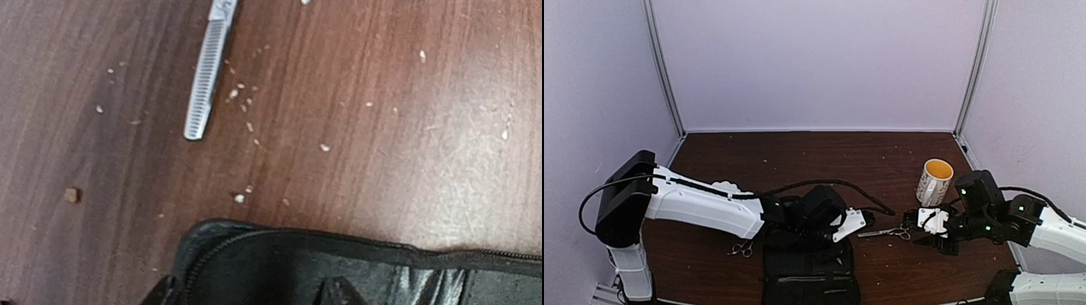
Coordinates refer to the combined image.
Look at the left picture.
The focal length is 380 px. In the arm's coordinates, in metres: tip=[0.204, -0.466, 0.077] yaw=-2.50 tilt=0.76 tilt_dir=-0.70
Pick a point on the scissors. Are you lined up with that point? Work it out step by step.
Scissors: pixel (224, 23)
Spot straight below the gripper: (275, 274)
Error right in the image ≈ -0.026 m
Error up in the image ≈ 0.113 m
Image right, in the arm's axes = (cos(yaw), sin(yaw)) = (cos(-2.50), sin(-2.50)) = (-0.801, -0.598)
Image up, in the arm's axes = (-sin(yaw), cos(yaw)) = (0.598, -0.801)
Move = error right × image right + error up × image up = -0.026 × (-0.801, -0.598) + 0.113 × (0.598, -0.801) = (0.088, -0.075) m
Target = tip + move = (0.204, -0.466) + (0.088, -0.075) = (0.292, -0.541) m
Distance to move = √(0.088² + (-0.075)²) = 0.116 m
Lined up (within 0.02 m)? 0.116 ≥ 0.02, so no
